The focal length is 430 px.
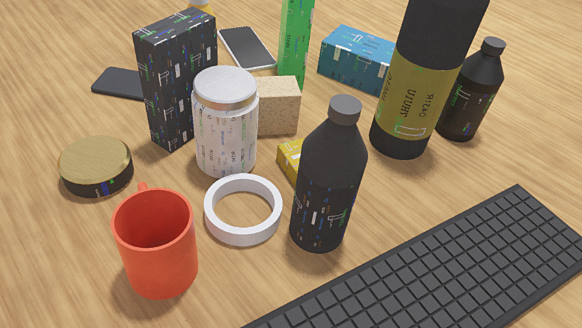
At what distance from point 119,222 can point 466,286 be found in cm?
37.3

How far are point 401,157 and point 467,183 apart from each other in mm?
98

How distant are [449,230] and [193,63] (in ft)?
1.246

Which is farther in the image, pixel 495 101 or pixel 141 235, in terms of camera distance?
pixel 495 101

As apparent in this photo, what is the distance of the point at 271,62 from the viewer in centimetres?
76.0

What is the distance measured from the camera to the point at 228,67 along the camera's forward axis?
1.710 ft

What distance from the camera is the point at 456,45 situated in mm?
494

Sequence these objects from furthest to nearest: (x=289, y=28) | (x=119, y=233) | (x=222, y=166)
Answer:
1. (x=289, y=28)
2. (x=222, y=166)
3. (x=119, y=233)

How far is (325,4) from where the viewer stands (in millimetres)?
964

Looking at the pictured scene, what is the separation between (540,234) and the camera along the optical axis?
0.531m

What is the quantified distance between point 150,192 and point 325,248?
0.674 feet

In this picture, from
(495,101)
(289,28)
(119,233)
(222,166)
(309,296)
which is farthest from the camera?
(495,101)

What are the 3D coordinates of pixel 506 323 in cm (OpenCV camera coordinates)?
(22.7, 16.7, 44.7)

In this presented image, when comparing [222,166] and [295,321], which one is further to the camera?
[222,166]

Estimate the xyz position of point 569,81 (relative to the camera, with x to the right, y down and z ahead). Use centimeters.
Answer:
(54.5, -16.2, 83.1)

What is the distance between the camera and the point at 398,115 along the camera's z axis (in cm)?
57.7

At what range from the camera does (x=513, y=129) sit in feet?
2.309

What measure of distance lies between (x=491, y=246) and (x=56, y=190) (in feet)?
1.760

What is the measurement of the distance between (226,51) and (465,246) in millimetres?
530

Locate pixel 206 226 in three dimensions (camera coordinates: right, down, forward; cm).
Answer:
(-10.1, 7.5, 51.2)

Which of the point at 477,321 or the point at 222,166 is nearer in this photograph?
the point at 477,321

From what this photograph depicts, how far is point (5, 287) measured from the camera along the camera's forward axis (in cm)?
43.6

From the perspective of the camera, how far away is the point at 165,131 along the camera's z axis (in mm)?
565
